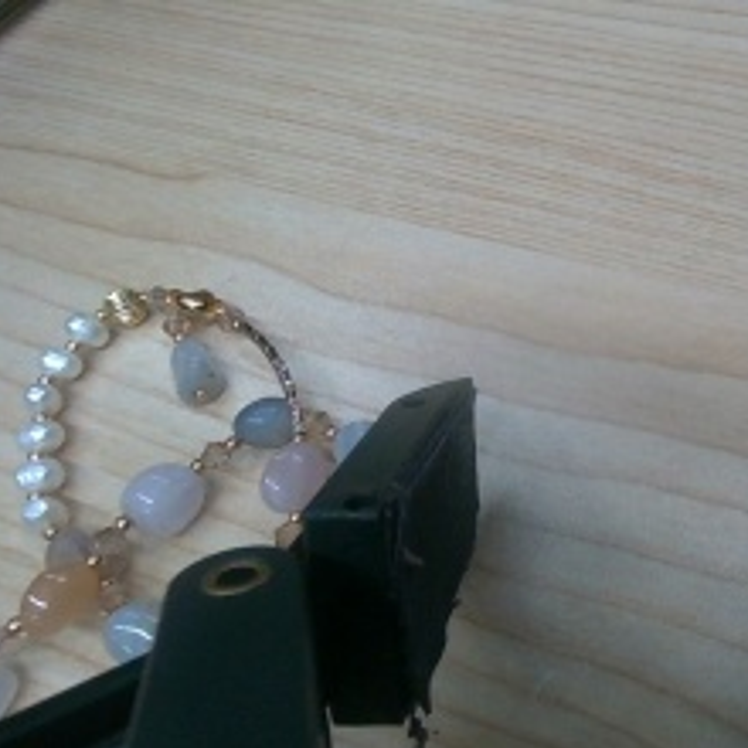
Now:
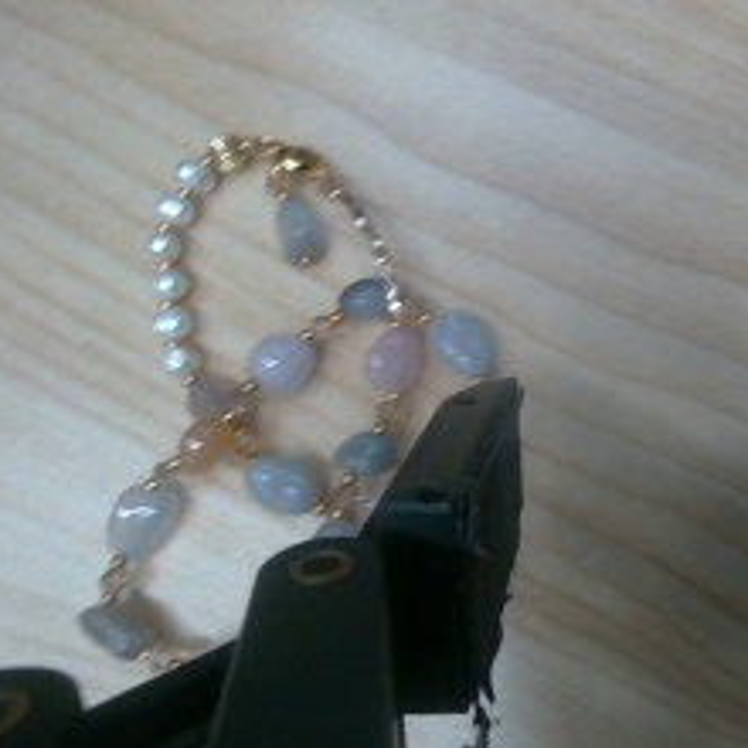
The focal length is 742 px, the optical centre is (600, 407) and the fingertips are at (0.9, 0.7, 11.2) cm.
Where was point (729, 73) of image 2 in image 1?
[622, 194]
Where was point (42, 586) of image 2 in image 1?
out of view
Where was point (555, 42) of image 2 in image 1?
[456, 188]
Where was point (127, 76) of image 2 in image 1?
[28, 258]
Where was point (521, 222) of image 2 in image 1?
[431, 337]
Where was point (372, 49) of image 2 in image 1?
[283, 212]
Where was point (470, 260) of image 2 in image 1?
[380, 377]
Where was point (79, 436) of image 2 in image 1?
out of view
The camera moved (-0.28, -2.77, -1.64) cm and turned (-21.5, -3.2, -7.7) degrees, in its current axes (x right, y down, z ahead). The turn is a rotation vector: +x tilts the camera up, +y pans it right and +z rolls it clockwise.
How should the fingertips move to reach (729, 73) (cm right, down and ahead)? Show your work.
Same point in image 1: (622, 194)
Lens distortion: small
Without the rotation = (622, 194) rotated by (21.5, 3.2, 7.7) degrees = (729, -154)
Shift in y = -154 - 73 = -227 px
Pixels from centre = -154 - 407 = -561 px
Depth = (focal length * move down - pixels from centre * move ahead) / shift = (742 * (-2.77) - (-561) * (-1.64)) / (-227) = (-2055.34 - 920.04) / (-227) = -2975.38 / (-227) = 13.1 cm
Right of the camera = (x - centre x) * depth / focal length = (729 - 600) * 13.1 / 742 = 2.3 cm
Down from the camera = (y - centre y) * depth / focal length = (73 - 407) * 13.1 / 742 = -5.9 cm
From the fingertips = (right, down, depth) - fingertips = (2.3, -5.9, 13.1) - (0.9, 0.7, 11.2) = (1.4, -6.6, 1.9) cm
Would the fingertips close on that exact spot? no
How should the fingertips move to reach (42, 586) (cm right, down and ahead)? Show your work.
Same point in image 1: out of view, so can't triangulate
Depth by eye: about 12.0 cm
Right of the camera = (x - centre x) * depth / focal length = (42 - 600) * 12.0 / 742 = -9.0 cm
Down from the camera = (y - centre y) * depth / focal length = (586 - 407) * 12.0 / 742 = 2.9 cm
From the fingertips = (right, down, depth) - fingertips = (-9.0, 2.9, 12.0) - (0.9, 0.7, 11.2) = (-9.9, 2.2, 0.8) cm
Would the fingertips close on that exact spot? no
